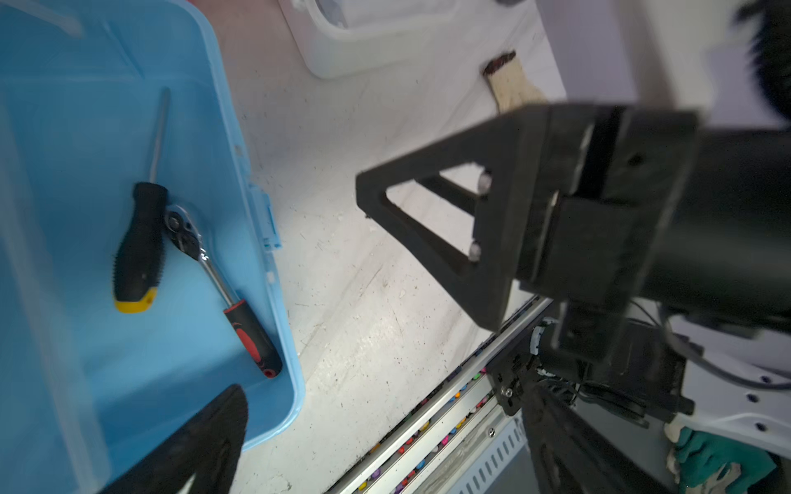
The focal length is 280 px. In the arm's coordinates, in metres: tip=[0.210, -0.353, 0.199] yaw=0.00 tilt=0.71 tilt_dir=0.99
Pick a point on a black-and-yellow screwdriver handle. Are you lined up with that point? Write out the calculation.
Black-and-yellow screwdriver handle: pixel (141, 251)
Going straight down, the gripper lands at: (307, 319)
Error right in the image ~ -0.123 m
Error up in the image ~ 0.056 m
Image right, in the arm's axes = (cos(yaw), sin(yaw)) = (cos(0.00), sin(0.00)) = (1.000, 0.000)
Image up, in the arm's axes = (-sin(yaw), cos(yaw)) = (0.000, 1.000)
Move = error right * image right + error up * image up = -0.123 * (1.000, 0.000) + 0.056 * (0.000, 1.000) = (-0.123, 0.056) m
Goal = tip + move = (0.210, -0.353) + (-0.123, 0.056) = (0.087, -0.297) m
Distance to move = sqrt((-0.123)**2 + 0.056**2) = 0.135 m
Lined up (within 0.02 m)? 0.135 >= 0.02, so no
